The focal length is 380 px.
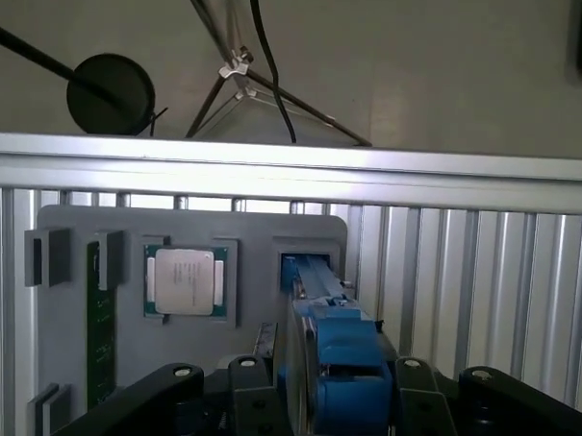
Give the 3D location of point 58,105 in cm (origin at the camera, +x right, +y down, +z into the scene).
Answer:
(-62.7, -30.5, 101.3)

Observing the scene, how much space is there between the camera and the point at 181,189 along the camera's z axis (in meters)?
0.262

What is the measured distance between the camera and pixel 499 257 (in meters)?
0.270

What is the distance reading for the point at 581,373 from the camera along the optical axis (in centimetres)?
26.6

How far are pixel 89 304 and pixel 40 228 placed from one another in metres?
0.067

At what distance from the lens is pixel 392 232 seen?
26.8 centimetres

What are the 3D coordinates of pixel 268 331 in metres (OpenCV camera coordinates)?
(-0.008, 0.043, 0.143)

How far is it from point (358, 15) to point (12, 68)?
955mm

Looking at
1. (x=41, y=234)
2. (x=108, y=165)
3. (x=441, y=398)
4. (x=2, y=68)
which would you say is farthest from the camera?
(x=2, y=68)

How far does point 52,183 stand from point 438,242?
27.2 cm

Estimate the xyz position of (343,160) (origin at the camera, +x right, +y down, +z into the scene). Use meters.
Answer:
(0.037, -0.040, 0.267)

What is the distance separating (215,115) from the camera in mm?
1020

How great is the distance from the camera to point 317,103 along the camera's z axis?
104.1 centimetres

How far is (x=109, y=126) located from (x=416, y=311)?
0.943 metres

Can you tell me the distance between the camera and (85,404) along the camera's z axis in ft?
0.770

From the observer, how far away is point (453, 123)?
1055mm

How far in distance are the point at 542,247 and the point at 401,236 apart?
10.1cm

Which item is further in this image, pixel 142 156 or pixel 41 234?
pixel 142 156

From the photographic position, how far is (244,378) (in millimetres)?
99

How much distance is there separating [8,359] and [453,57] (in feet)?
3.827

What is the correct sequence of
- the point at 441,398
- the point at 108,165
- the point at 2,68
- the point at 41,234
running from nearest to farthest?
1. the point at 441,398
2. the point at 41,234
3. the point at 108,165
4. the point at 2,68

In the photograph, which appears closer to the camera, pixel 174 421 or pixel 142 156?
pixel 174 421
